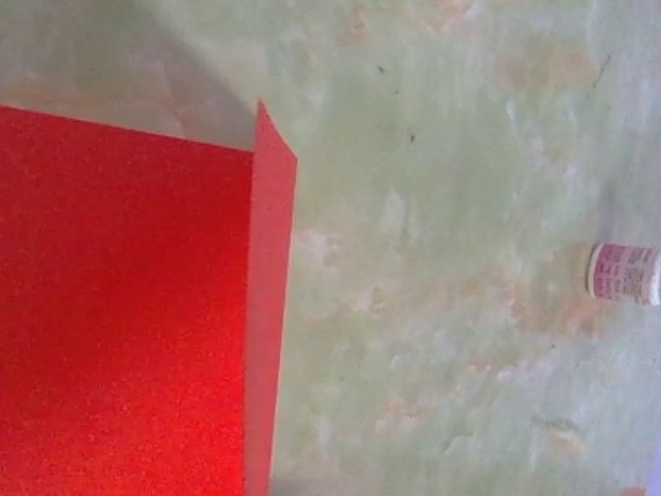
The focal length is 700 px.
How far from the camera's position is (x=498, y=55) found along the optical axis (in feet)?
0.85

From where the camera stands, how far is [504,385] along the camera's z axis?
31.0cm

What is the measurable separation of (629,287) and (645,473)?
1.018ft

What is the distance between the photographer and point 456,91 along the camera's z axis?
0.24m

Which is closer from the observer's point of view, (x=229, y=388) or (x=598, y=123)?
(x=229, y=388)

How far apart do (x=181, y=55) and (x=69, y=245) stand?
0.04 meters

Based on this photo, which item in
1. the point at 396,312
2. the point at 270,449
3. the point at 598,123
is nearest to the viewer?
the point at 270,449

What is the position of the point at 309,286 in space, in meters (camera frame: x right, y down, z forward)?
(-0.006, 0.010, 0.183)

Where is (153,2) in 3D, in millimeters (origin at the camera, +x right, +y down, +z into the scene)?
(-34, -47, 131)

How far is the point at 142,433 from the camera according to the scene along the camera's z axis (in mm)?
139

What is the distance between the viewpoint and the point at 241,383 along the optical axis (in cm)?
16.2

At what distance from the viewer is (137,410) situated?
13.7 centimetres

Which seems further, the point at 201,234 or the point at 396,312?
the point at 396,312

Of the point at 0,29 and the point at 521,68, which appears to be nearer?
the point at 0,29

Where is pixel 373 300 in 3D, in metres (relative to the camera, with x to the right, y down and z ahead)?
(0.012, 0.016, 0.211)

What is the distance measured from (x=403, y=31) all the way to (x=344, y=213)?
5.6 cm

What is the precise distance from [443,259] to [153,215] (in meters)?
0.13

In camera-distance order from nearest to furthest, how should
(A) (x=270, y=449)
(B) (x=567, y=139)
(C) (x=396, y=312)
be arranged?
(A) (x=270, y=449) → (C) (x=396, y=312) → (B) (x=567, y=139)

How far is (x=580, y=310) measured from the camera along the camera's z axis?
38.6 cm

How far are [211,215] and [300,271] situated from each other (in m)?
0.04

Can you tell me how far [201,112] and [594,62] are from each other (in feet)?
0.85

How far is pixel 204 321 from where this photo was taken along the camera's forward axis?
0.491 ft

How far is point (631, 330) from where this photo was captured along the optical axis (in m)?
0.49
